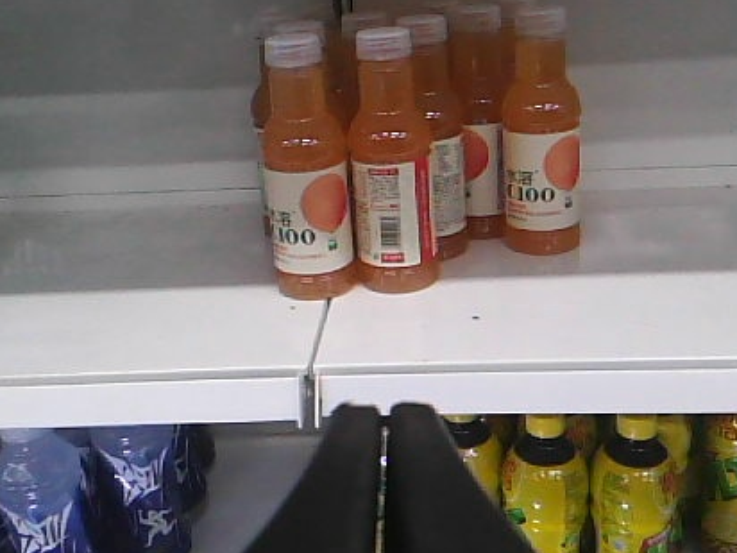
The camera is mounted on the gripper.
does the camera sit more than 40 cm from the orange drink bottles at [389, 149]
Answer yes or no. Yes.
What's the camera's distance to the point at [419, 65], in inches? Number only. 26.3
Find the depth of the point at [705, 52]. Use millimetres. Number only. 811
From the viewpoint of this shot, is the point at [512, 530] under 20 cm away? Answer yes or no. Yes.
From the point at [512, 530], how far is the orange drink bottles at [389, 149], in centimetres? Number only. 56.3
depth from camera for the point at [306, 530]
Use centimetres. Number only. 8.4
